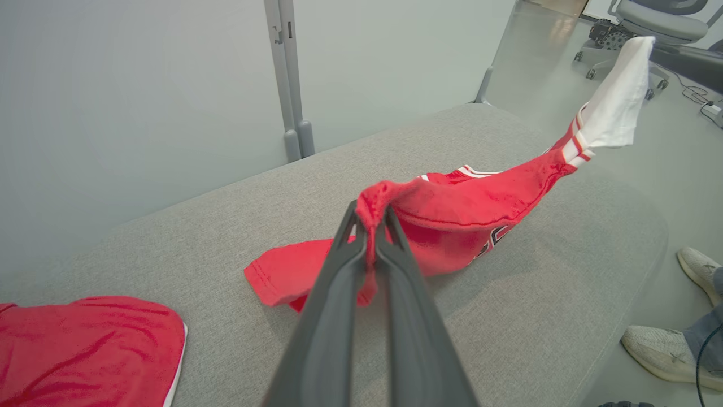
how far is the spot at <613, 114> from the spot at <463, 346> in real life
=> 0.262 meters
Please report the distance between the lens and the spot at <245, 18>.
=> 0.529 meters
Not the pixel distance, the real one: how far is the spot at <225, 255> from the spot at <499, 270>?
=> 0.346 meters
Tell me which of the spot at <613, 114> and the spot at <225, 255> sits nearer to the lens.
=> the spot at <613, 114>
